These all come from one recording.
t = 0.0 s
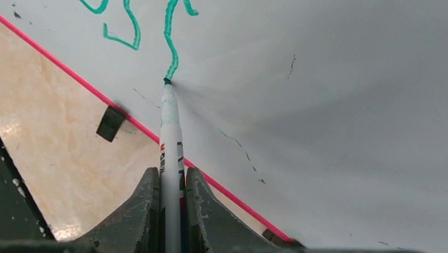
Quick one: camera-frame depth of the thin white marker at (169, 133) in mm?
Somewhere near 149 millimeters.
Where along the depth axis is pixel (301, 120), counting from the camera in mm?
That's 155 millimeters.
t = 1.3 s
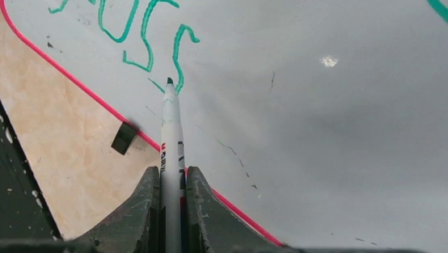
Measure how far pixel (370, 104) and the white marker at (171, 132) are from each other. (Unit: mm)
About 86 millimeters.
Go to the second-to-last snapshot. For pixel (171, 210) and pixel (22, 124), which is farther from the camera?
Pixel (22, 124), it's more distant.
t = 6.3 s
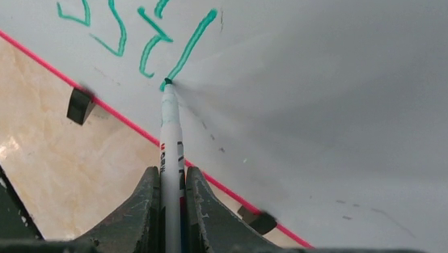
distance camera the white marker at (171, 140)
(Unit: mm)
That's 146 millimeters.
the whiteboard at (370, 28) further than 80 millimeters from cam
yes
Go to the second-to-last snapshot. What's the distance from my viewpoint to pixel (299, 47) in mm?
It's 156 millimeters away.
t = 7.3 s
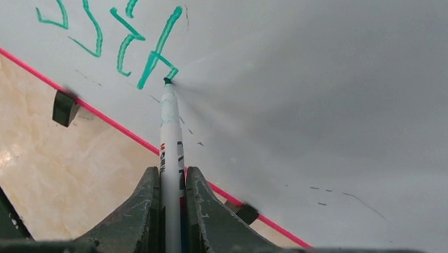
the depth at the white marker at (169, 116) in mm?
156 millimeters from the camera.
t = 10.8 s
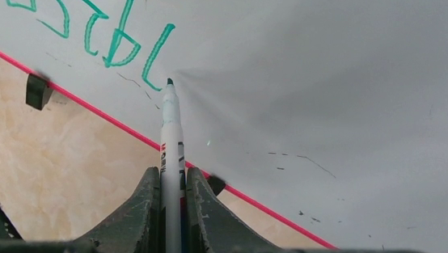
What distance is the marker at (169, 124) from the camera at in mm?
It's about 153 millimeters away.
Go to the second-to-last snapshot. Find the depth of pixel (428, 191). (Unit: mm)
Approximately 161 millimeters.
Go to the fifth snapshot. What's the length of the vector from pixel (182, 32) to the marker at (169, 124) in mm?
I get 47 millimeters.
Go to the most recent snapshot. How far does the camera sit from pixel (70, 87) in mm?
Around 237 millimeters.
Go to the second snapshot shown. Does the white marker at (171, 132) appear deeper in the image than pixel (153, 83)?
no
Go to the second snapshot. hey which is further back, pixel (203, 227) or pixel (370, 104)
Farther: pixel (370, 104)
